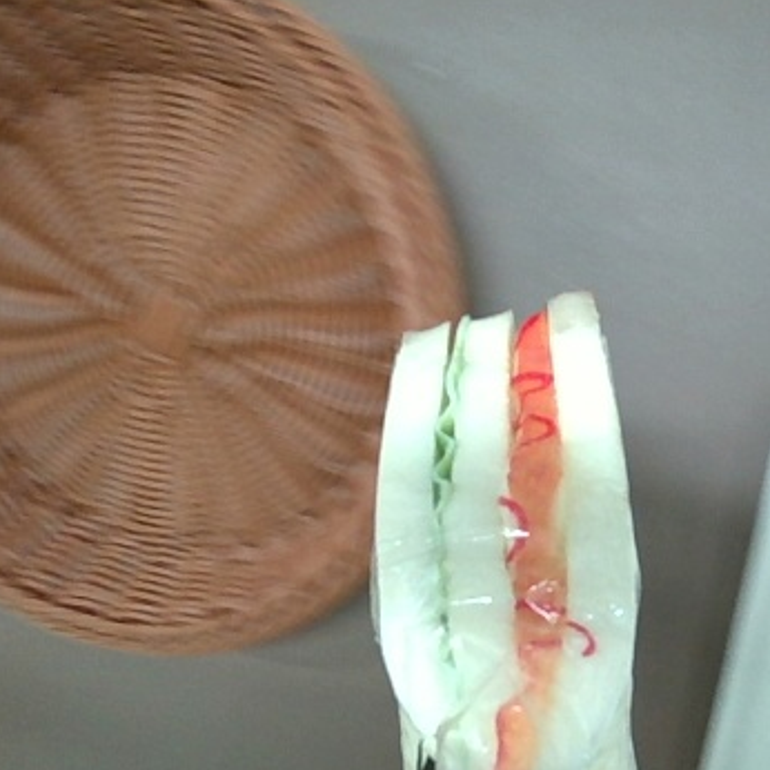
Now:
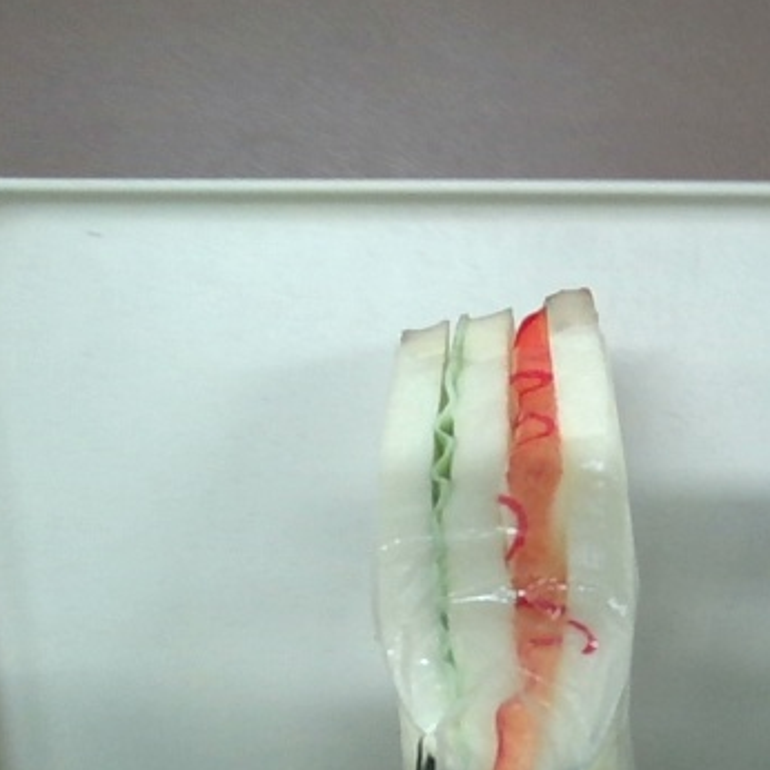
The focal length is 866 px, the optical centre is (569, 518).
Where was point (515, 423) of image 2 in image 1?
moved
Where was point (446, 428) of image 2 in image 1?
moved
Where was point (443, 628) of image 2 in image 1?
moved
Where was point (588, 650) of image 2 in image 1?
moved
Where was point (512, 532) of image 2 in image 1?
moved
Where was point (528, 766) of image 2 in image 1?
moved
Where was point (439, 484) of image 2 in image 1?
moved
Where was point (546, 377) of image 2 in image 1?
moved
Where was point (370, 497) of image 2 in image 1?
out of view
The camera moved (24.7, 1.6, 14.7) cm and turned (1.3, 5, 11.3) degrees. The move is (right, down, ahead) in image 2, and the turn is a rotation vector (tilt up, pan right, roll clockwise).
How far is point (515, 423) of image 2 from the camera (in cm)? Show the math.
In image 1: it moved, so can't triangulate
Estimated depth ~ 16.4 cm
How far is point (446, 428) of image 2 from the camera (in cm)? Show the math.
In image 1: it moved, so can't triangulate
Estimated depth ~ 16.8 cm
